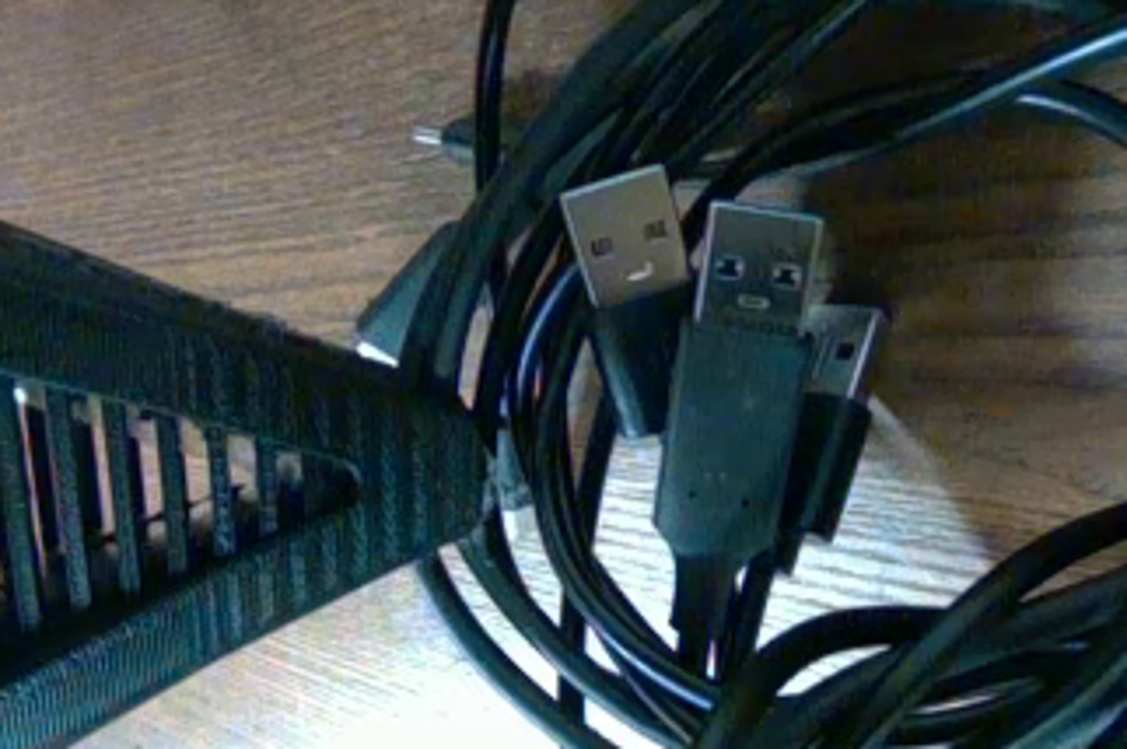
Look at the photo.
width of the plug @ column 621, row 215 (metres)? 0.011 m.
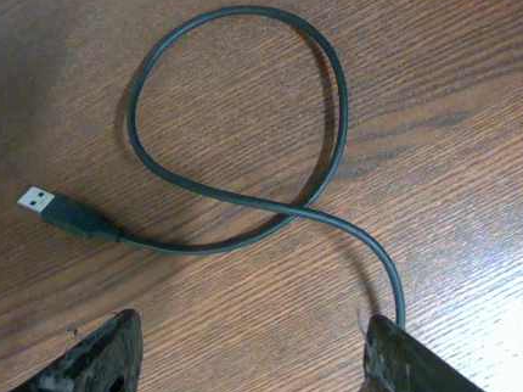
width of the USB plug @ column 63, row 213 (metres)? 0.015 m.
